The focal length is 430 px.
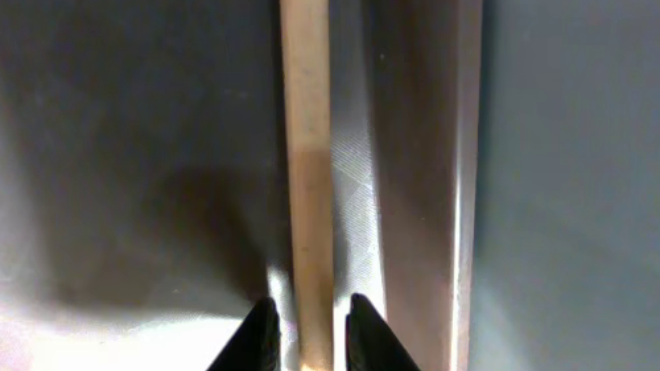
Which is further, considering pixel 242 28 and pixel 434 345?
pixel 434 345

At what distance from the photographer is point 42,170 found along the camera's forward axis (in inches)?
2.93

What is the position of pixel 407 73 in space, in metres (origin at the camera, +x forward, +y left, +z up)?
(0.083, -0.015, 0.022)

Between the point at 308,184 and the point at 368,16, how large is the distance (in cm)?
3.3

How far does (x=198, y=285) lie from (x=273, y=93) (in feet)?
0.148

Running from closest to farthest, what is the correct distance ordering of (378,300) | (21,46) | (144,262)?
(21,46)
(144,262)
(378,300)

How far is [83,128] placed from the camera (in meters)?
0.074

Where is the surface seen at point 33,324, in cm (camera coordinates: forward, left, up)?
(8.5, 6.2, -2.9)

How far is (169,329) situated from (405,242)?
57 mm

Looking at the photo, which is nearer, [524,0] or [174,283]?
[524,0]

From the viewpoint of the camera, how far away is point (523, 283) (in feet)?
0.291

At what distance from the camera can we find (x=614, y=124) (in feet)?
0.209

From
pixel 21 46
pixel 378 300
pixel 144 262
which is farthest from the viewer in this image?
pixel 378 300

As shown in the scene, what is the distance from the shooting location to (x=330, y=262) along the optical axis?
89 mm

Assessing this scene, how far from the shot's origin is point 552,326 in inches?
3.34

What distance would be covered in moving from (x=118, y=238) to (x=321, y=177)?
0.139 ft

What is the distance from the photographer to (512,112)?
7.9 centimetres

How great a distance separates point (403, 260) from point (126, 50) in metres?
0.072

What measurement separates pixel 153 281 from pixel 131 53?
47mm

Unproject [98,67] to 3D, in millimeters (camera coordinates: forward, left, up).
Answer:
(70, 40, 20)

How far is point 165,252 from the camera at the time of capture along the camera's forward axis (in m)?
0.087

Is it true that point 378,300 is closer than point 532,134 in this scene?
No

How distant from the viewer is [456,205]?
9.2 centimetres
